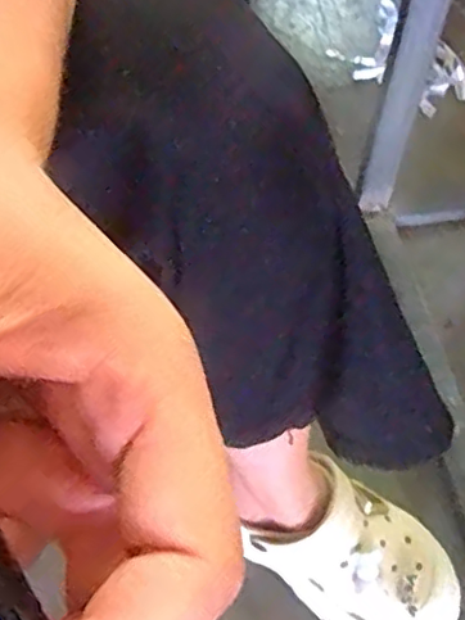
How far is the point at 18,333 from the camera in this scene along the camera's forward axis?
13.0 cm

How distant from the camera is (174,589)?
119 mm

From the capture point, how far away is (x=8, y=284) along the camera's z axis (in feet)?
0.43

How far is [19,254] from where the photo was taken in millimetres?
133

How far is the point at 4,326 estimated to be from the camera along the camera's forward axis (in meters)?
0.13

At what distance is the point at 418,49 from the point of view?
0.64 m

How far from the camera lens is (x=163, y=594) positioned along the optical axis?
118 millimetres

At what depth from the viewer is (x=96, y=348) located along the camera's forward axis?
0.434 ft
